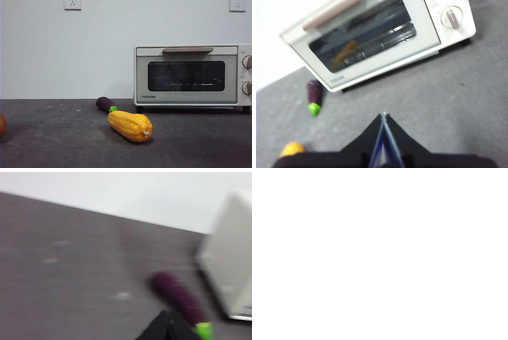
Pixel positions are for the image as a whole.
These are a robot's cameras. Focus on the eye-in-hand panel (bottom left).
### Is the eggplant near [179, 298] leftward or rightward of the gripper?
right

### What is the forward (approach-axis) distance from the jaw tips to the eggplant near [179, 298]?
0.349 metres

